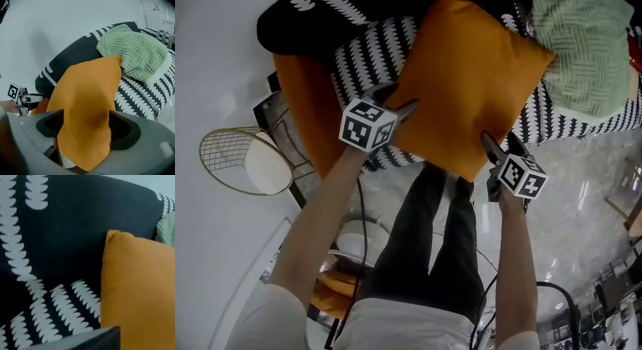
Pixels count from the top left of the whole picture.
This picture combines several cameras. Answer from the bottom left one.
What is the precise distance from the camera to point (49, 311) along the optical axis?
31.7 cm

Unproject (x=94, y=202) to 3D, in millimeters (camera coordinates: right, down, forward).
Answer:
(8, -163, 306)

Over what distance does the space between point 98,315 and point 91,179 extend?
36.3cm

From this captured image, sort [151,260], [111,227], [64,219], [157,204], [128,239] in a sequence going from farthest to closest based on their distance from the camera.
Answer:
1. [157,204]
2. [111,227]
3. [64,219]
4. [128,239]
5. [151,260]

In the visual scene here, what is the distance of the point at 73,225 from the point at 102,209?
0.10 m

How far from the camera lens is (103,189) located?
308mm

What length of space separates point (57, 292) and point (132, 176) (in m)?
0.47

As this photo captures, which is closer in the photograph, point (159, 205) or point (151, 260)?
point (151, 260)

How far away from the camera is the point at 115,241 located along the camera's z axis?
10.78 inches

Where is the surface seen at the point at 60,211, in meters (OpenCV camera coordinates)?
(-0.070, -0.117, 0.278)

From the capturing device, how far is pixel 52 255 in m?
0.30

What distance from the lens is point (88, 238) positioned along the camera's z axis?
1.081ft

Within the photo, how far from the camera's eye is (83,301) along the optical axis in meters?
0.32

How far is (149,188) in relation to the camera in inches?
15.35

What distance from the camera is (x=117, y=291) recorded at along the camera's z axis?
16.5 cm

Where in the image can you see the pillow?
(160,307)

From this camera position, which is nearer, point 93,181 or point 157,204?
point 93,181

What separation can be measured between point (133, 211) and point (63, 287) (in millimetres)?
344
